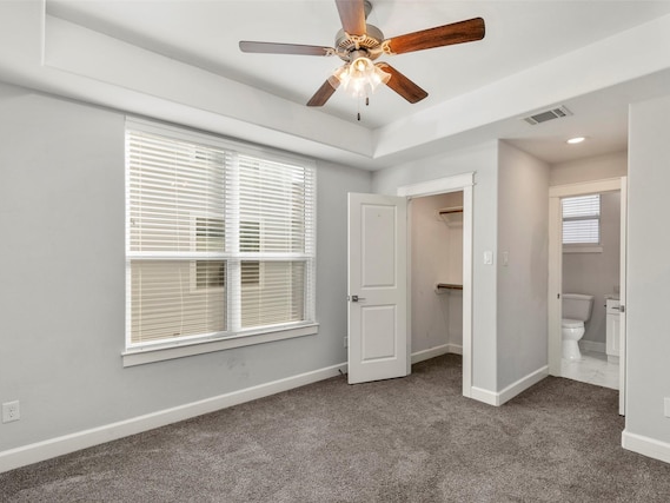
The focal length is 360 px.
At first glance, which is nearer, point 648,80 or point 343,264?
point 648,80

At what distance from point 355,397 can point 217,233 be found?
6.42 ft

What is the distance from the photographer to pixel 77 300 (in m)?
2.46

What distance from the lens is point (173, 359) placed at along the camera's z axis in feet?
9.44

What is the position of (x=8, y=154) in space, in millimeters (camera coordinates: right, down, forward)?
(-2013, -596, 2219)

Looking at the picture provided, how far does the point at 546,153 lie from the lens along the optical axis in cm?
368

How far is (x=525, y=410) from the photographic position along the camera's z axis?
3125mm

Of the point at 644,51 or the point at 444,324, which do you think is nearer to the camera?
the point at 644,51

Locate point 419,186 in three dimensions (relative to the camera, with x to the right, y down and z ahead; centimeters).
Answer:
(90, -69, 389)

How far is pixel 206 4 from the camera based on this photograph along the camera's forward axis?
76.8 inches

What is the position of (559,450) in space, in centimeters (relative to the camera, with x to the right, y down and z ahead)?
(151, 134, 246)

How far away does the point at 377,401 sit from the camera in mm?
3313

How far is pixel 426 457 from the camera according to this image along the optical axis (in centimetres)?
238

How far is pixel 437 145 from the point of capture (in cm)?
341

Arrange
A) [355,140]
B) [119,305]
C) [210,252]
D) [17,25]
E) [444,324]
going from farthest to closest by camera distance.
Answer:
1. [444,324]
2. [355,140]
3. [210,252]
4. [119,305]
5. [17,25]

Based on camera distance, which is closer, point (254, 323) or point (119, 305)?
point (119, 305)

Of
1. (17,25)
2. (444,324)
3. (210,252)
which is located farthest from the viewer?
(444,324)

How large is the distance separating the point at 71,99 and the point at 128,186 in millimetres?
651

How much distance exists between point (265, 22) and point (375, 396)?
309cm

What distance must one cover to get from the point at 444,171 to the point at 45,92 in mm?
3268

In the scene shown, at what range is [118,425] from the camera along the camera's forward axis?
8.52ft

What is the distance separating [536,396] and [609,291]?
2487 mm

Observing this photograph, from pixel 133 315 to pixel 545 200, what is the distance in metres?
4.14
